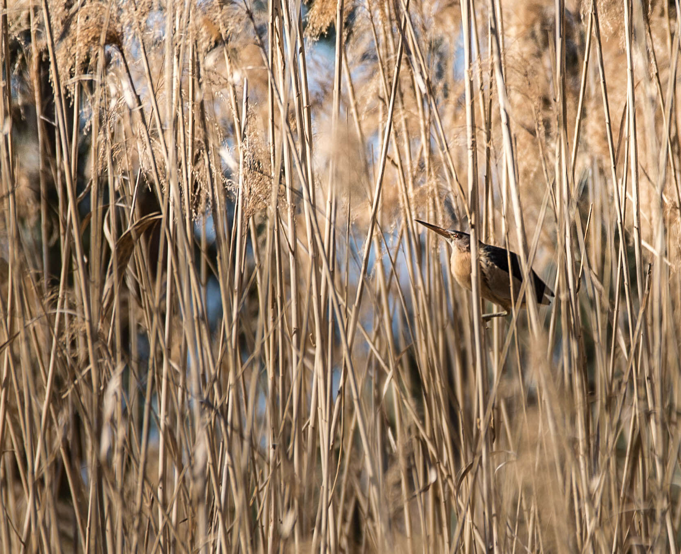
How wide should I open the fingers to get around the bird in m? Digits only. 0.13
How much distance separates the camera from the bird in m? Digits only. 1.75
